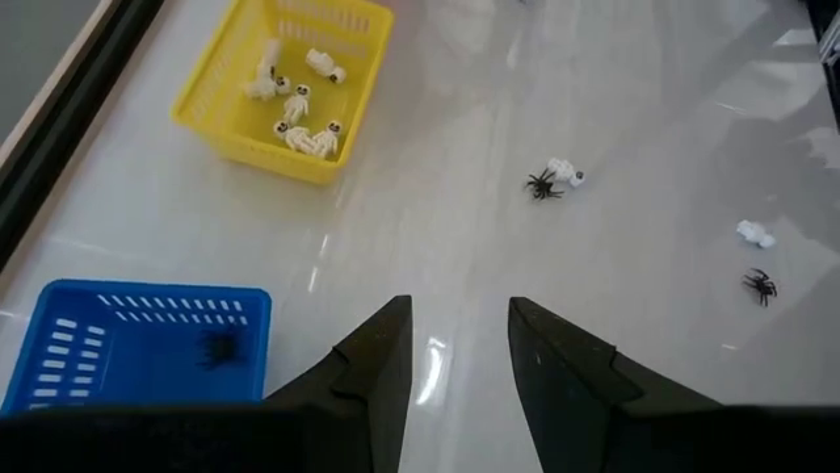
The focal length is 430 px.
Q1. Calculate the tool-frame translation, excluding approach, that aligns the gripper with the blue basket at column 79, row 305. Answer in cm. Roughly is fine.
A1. To line the gripper up with the blue basket at column 79, row 305 in its own frame, it should move 20 centimetres to the left and 6 centimetres down.

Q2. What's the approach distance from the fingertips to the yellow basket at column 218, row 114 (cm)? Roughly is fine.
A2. 23 centimetres or so.

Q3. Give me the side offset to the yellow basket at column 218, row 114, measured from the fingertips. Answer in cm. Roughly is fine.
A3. From here, 16 centimetres to the left.

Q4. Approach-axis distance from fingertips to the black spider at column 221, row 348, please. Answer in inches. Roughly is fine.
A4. About 5 inches, forward only.

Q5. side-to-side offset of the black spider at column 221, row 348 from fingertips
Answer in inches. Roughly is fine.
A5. 6 inches to the left to line up with the black spider at column 221, row 348.

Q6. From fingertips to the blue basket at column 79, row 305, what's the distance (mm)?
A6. roughly 232 millimetres

